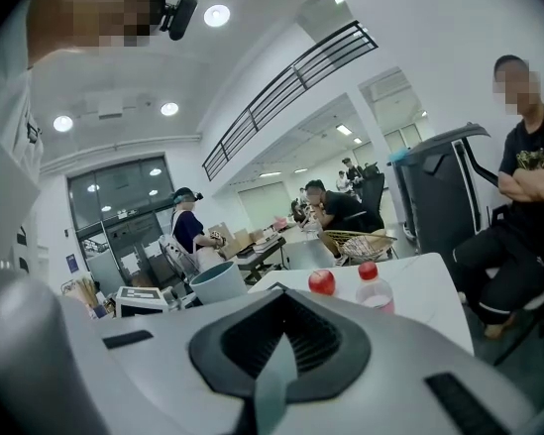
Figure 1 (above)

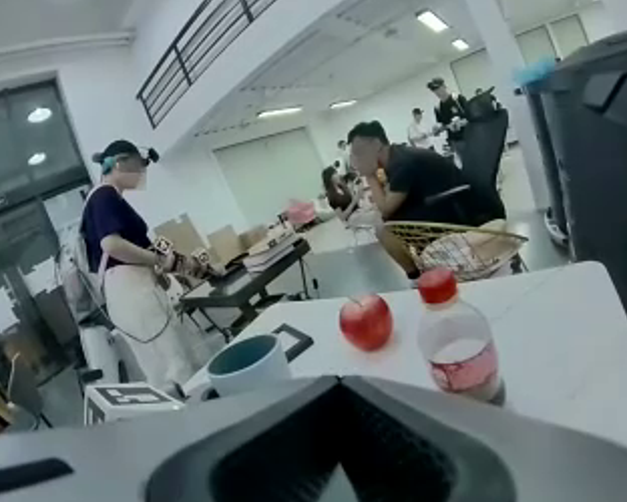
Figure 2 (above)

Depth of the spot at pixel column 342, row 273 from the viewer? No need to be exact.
approx. 10ft
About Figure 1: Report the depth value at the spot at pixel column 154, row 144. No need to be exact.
approx. 14ft
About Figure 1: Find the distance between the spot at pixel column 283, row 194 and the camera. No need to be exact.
approx. 25ft
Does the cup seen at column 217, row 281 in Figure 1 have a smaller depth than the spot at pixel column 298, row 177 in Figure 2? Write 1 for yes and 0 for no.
1
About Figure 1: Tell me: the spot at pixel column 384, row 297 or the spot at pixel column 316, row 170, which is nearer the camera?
the spot at pixel column 384, row 297
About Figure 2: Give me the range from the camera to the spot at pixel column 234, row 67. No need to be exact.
approx. 11ft
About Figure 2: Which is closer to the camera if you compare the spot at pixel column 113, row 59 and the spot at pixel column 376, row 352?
the spot at pixel column 376, row 352
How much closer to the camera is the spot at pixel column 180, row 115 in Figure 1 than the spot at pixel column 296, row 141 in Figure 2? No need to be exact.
10ft
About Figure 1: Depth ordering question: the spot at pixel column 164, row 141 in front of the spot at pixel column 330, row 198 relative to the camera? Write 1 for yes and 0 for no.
0
